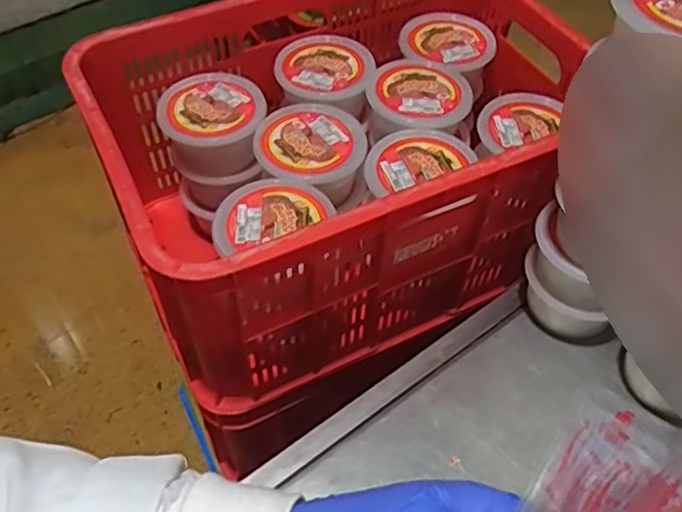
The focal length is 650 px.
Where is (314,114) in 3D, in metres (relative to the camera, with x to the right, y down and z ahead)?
(-0.029, -0.156, 0.717)

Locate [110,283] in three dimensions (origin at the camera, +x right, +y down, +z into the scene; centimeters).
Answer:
(-62.4, 7.5, 176.1)

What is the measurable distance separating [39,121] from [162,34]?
62.60 inches

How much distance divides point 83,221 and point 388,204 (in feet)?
4.968

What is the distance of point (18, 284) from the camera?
1797 millimetres

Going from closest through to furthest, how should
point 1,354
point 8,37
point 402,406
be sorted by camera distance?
point 402,406 → point 1,354 → point 8,37

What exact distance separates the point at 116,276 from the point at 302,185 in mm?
1264

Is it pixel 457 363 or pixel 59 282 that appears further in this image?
pixel 59 282

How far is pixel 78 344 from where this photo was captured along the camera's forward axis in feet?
5.299

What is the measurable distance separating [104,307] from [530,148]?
1.403m

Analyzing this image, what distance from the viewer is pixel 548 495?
28.2 centimetres

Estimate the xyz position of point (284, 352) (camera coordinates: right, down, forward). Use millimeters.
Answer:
(-60, 104, 700)

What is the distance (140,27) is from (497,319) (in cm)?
51.1

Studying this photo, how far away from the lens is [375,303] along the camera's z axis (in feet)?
2.373

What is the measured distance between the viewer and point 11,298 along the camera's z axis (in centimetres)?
164.5

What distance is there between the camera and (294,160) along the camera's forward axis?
0.676 m

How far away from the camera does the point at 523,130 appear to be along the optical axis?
724 mm

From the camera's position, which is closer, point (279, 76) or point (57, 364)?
point (279, 76)

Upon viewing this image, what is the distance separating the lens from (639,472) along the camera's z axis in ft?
0.908

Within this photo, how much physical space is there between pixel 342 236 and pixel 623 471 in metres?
0.312

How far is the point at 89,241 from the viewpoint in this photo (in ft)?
6.031

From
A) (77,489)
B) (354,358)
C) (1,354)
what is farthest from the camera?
(1,354)

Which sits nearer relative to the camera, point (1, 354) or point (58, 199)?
point (1, 354)
